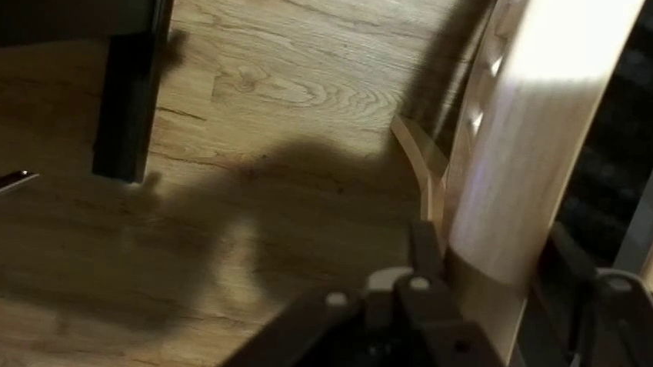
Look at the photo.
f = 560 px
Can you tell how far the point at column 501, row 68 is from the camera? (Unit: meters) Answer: approximately 0.139 m
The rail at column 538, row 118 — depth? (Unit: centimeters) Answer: approximately 13.4 cm
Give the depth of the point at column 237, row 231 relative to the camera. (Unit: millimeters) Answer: approximately 1119 mm
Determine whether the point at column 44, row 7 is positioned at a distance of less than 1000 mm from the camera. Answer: yep
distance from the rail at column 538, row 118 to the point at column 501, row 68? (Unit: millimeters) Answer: approximately 16 mm
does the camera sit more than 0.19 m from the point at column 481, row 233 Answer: nope
